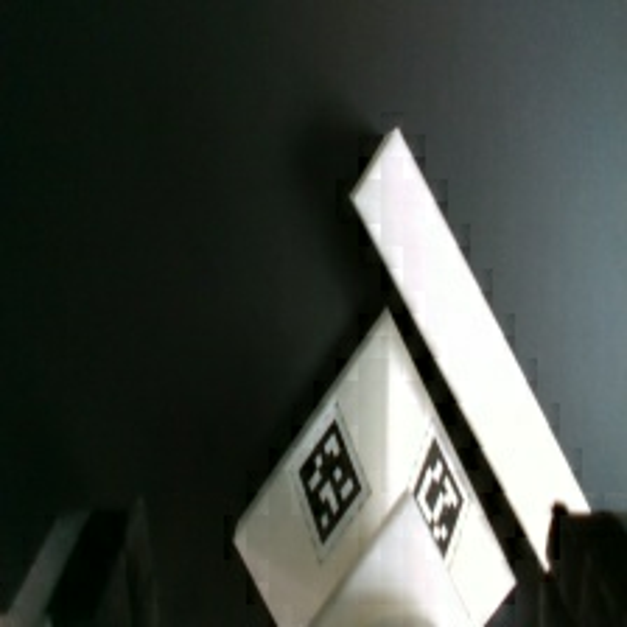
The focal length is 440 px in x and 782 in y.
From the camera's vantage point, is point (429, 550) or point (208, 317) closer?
point (429, 550)

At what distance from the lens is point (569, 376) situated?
0.189m

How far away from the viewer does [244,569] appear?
0.649 ft

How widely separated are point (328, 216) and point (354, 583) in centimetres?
8.6

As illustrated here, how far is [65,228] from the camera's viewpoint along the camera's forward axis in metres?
0.186

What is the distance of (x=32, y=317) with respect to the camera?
0.189 metres

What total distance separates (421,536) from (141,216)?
13.2 centimetres

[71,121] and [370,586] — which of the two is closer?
[370,586]

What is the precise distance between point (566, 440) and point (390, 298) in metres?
0.084

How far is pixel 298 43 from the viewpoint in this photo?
0.178 meters

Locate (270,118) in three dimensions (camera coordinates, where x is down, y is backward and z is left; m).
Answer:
(-0.044, -0.181, 0.020)

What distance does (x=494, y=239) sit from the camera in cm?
18.4

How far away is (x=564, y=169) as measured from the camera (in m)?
0.181

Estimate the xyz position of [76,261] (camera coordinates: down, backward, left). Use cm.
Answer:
(-1.1, -18.7, 10.2)

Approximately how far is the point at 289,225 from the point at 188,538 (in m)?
0.090

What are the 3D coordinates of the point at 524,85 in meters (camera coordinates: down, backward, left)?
(-0.051, -0.179, -0.083)

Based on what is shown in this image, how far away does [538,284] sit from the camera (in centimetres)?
18.6

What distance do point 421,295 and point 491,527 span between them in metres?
0.073

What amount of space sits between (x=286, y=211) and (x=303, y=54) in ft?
0.118

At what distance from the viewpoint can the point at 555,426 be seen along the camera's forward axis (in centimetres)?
19.1
